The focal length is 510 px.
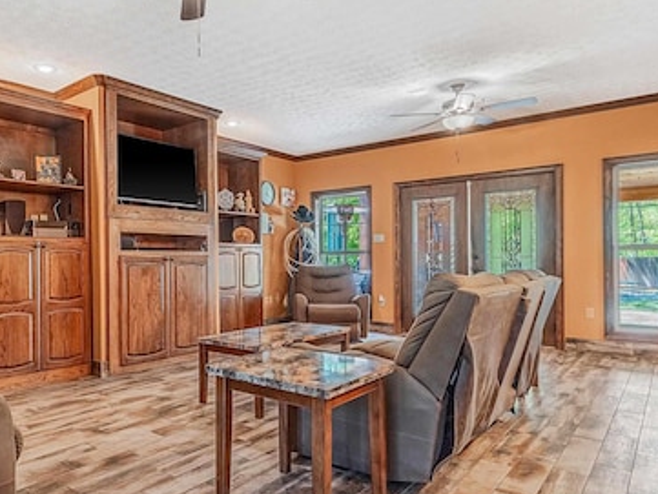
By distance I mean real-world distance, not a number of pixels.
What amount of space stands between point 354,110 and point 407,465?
13.8 feet

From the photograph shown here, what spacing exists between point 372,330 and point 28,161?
4846 millimetres

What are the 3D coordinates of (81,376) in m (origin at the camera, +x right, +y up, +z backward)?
(-2.17, -1.13, -4.12)

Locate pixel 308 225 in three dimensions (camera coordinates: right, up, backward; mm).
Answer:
(-364, 325, -7894)

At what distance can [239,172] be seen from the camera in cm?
682

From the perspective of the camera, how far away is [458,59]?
176 inches

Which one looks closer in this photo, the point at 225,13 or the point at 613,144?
the point at 225,13

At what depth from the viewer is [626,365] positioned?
531cm

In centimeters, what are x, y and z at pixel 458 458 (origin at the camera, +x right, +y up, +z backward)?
(64, -110, -279)

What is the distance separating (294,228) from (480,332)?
571 cm

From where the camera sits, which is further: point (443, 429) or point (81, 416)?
point (81, 416)

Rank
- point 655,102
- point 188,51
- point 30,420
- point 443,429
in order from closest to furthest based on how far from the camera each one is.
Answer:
1. point 443,429
2. point 30,420
3. point 188,51
4. point 655,102

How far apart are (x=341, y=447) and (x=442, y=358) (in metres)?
0.65

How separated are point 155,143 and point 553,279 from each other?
3.53 meters

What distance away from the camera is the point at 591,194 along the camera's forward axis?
6.09 metres

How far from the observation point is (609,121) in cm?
602

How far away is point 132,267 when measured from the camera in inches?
172

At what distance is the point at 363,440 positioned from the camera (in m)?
2.42

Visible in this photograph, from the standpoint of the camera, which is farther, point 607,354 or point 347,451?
point 607,354

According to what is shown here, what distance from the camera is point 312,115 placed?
19.3ft

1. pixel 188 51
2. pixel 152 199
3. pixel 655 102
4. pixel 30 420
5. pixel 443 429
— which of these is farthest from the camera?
pixel 655 102

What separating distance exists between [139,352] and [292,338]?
1.78m

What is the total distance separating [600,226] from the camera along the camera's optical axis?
19.8 ft
